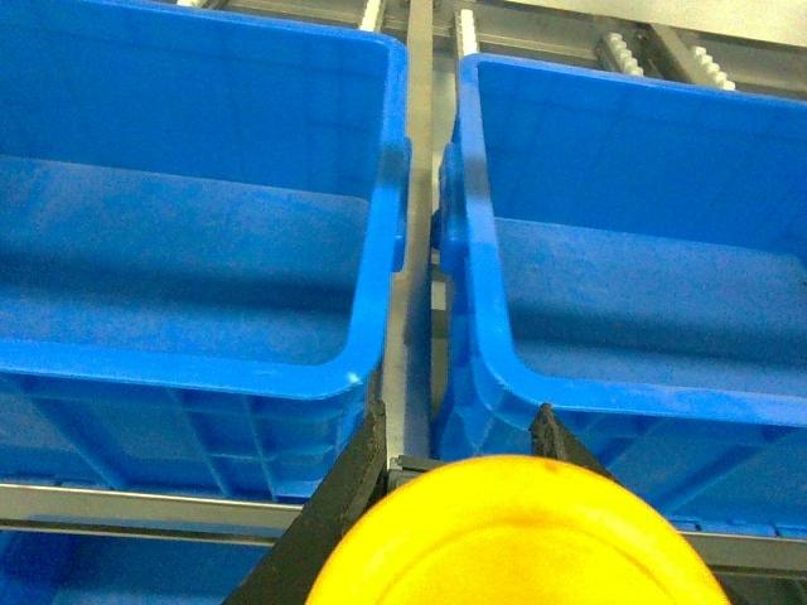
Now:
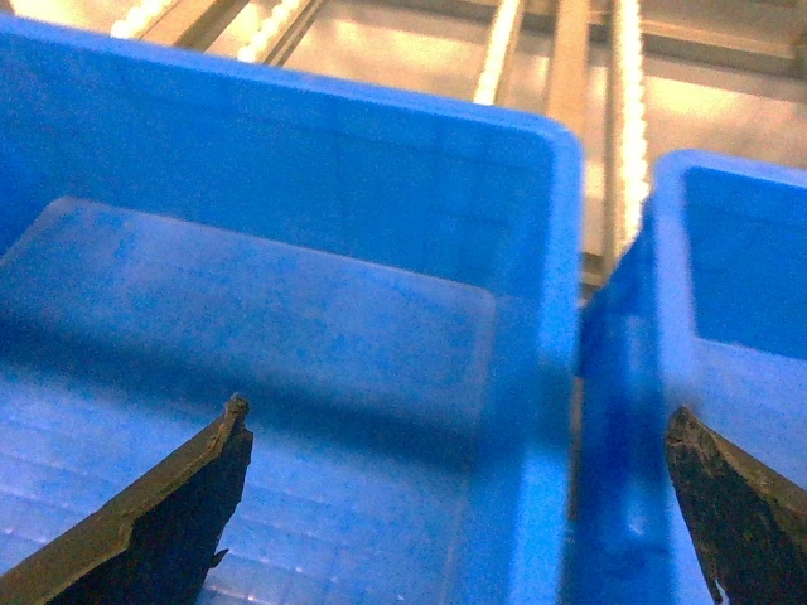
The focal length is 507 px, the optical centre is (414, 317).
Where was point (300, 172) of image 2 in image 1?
[199, 97]
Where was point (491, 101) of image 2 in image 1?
hidden
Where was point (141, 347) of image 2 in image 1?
[64, 259]
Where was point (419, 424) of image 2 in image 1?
[317, 291]
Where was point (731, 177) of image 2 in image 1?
[510, 68]
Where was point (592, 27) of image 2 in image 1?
[438, 37]
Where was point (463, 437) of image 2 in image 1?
[353, 296]
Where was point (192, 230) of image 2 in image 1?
[103, 172]
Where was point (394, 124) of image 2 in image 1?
[270, 43]
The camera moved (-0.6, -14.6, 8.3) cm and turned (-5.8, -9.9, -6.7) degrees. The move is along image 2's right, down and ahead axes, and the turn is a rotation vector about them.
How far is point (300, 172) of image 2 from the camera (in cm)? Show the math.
Match in image 1: (199, 97)
Lens distortion: small
Without the rotation = (199, 97) rotated by (5.8, 9.9, 6.7) degrees = (317, 28)
Shift in y = 28 - 172 = -144 px
Pixels from centre = 28 - 317 = -289 px
Depth = (focal length * move down - pixels from centre * move ahead) / shift = (507 * (-14.6) - (-289) * 8.3) / (-144) = (-7402.2 - (-2398.7)) / (-144) = -5003.5 / (-144) = 34.7 cm
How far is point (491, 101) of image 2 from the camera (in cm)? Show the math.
Match in image 1: hidden, so can't triangulate
Depth ~ 60.4 cm
